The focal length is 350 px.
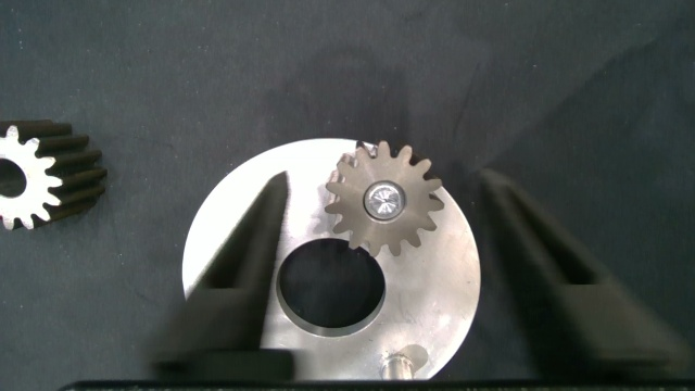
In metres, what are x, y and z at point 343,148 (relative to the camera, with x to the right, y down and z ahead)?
(-0.004, -0.020, 0.146)

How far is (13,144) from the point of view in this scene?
13.2cm

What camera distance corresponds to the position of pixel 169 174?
160 mm

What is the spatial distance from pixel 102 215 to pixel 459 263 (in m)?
0.17

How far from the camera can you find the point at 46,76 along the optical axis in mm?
151

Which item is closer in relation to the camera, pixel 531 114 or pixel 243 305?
pixel 243 305

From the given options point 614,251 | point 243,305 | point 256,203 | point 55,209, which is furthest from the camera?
point 614,251

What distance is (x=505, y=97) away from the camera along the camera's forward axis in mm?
149

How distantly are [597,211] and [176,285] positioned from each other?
7.97 inches

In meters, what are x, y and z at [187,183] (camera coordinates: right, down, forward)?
(-0.075, -0.006, 0.161)

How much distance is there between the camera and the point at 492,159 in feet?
0.51

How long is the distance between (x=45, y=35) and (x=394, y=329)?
0.654 feet

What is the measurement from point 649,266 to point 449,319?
99mm

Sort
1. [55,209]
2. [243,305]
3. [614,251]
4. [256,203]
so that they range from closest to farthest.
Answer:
[243,305]
[256,203]
[55,209]
[614,251]

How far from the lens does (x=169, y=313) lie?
6.94 inches

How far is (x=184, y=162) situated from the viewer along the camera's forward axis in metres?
0.16

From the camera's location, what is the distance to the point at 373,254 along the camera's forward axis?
4.70 inches

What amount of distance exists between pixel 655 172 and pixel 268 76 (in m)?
0.17

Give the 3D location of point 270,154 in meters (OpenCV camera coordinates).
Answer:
(-0.034, -0.017, 0.149)

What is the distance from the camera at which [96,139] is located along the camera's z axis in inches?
6.17

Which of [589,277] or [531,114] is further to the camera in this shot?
[531,114]

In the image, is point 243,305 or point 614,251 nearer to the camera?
point 243,305
